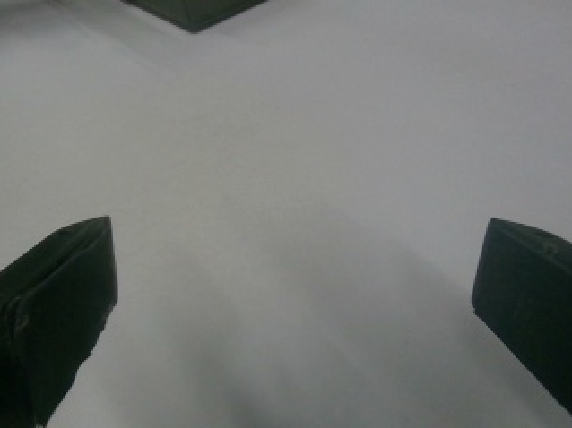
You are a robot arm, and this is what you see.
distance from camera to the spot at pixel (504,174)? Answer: It's about 19.3 cm away.
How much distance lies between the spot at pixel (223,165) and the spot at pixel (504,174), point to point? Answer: That's roughly 13.7 cm.
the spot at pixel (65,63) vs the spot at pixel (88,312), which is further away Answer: I'd go with the spot at pixel (65,63).
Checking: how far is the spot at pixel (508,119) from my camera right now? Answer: Depth: 21.9 cm.
